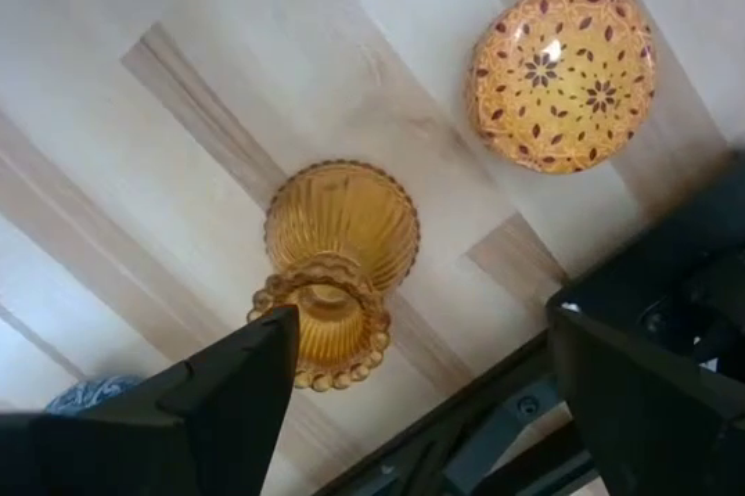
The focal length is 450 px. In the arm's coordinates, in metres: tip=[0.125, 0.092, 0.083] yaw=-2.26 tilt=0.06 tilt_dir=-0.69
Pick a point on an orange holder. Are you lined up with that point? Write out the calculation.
Orange holder: at (342, 226)
Going straight down, the gripper lands at: (409, 238)
Offset right in the picture ≈ -0.025 m
Offset up in the picture ≈ 0.009 m
Picture right, in the arm's axes = (cos(yaw), sin(yaw)) = (cos(-2.26), sin(-2.26)) = (-0.636, -0.772)
Picture up, in the arm's axes = (-sin(yaw), cos(yaw)) = (0.772, -0.636)
Move = offset right · picture right + offset up · picture up = -0.025 · (-0.636, -0.772) + 0.009 · (0.772, -0.636) = (0.023, 0.014) m
Target = tip + move = (0.125, 0.092) + (0.023, 0.014) = (0.148, 0.106) m
Length of the move = √(0.023² + 0.014²) = 0.027 m
Lined up (within 0.02 m)? 0.027 ≥ 0.02, so no
